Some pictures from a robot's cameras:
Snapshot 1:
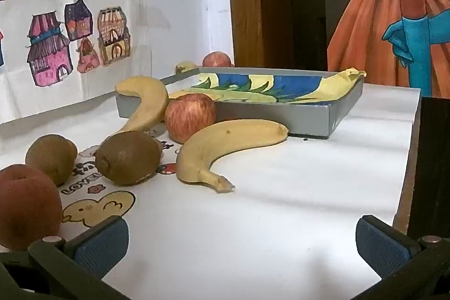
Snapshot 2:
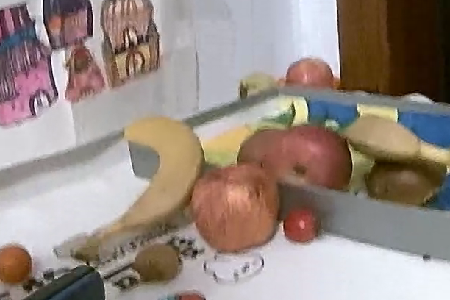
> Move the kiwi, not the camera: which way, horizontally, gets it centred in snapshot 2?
left
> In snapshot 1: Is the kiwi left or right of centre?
left
